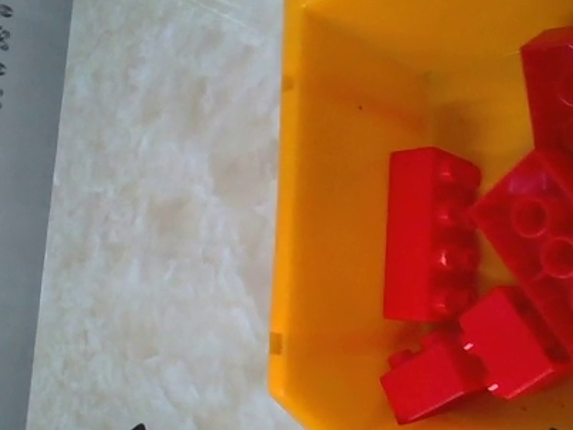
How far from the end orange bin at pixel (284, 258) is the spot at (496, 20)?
0.110 m
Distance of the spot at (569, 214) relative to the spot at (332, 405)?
0.100 m
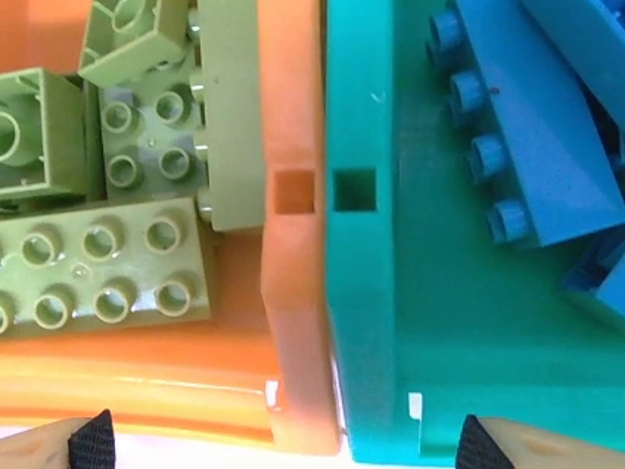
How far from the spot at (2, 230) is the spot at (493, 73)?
0.126 m
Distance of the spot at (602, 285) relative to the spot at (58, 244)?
0.128 m
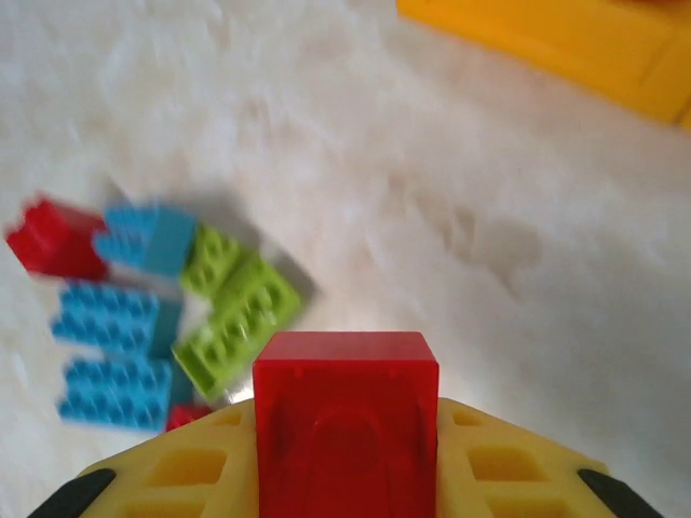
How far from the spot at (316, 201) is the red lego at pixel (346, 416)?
0.153 m
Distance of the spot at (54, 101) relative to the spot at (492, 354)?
0.324 m
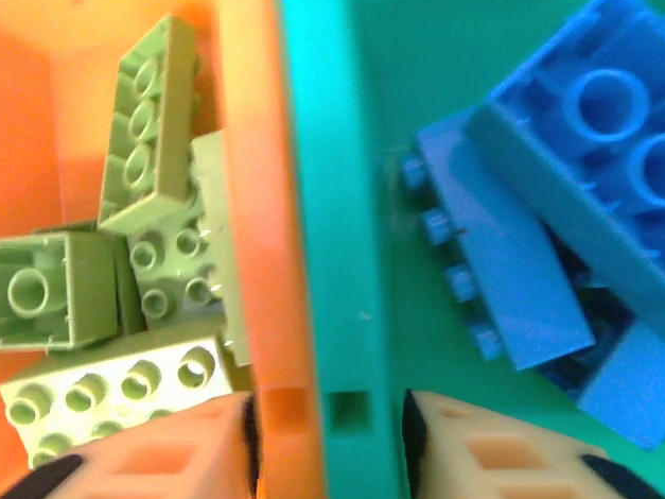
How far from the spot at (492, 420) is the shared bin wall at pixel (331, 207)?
0.048 m
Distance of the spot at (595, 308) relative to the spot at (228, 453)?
0.094 m
